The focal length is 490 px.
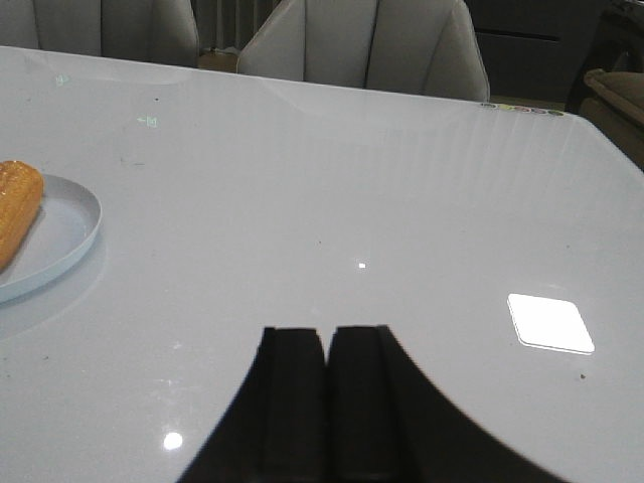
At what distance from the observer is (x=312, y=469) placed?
0.237 ft

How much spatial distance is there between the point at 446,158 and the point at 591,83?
1.269 m

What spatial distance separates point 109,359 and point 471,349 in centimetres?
23.8

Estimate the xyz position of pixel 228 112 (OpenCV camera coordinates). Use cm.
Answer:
(-12.8, -16.7, 70.6)

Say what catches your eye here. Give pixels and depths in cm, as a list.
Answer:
- plate (70, 231): 41.9 cm

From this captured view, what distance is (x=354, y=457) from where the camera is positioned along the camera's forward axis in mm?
78

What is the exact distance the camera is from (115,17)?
113.4 centimetres

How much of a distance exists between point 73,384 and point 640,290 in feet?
1.440

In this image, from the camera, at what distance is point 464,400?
0.307 meters

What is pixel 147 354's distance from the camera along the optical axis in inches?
12.39

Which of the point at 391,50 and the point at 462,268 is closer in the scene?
the point at 462,268

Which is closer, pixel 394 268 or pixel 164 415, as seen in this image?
pixel 164 415

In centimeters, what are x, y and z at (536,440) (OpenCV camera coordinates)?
(12.5, 12.1, 28.7)

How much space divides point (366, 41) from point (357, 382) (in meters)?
1.017

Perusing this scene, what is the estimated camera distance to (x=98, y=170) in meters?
0.518

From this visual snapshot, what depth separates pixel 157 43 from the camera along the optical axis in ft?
3.592

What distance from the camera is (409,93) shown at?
101.1 centimetres

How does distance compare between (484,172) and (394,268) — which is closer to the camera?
(394,268)
